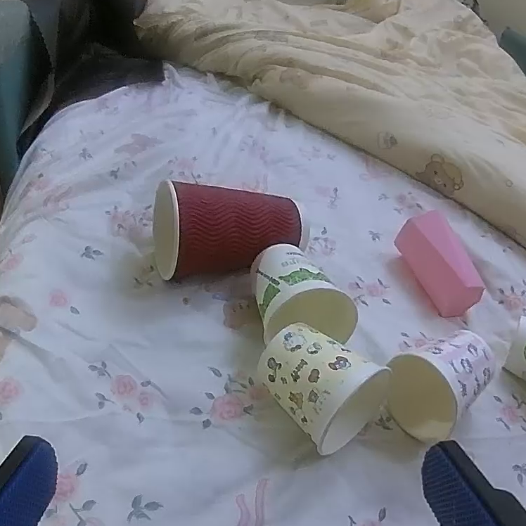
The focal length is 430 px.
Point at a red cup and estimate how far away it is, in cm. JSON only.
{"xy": [206, 230], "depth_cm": 33.9}
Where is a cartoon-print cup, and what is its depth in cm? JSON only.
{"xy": [327, 386], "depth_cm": 25.1}
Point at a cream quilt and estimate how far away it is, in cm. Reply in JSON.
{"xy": [397, 72], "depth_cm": 70.4}
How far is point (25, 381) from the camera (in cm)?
27.7
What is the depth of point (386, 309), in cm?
38.8
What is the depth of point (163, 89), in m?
0.697
